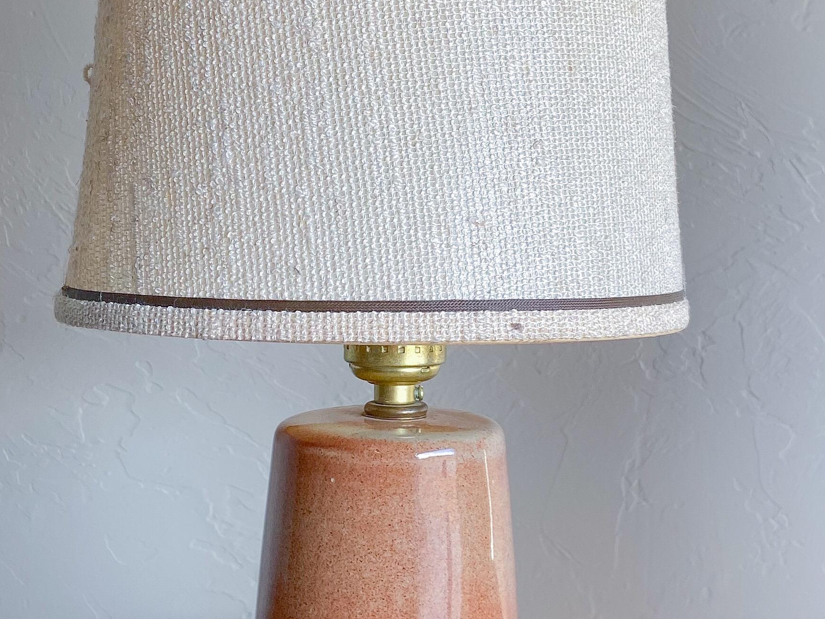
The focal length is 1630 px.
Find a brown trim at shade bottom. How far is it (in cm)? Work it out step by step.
Location: (362, 306)
Edges: (61, 290), (679, 301)
Size in the image = √((679 - 61)² + (301 - 290)²) = 618 px
True size ≈ 22.1 cm
Distance = focal length × true size / size in the image = 1630 × 22.1 / 618 = 58.3 cm
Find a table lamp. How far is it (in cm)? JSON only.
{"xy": [380, 125], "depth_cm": 57.8}
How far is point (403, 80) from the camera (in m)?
0.579
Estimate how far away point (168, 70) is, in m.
0.603
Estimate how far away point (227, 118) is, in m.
0.589
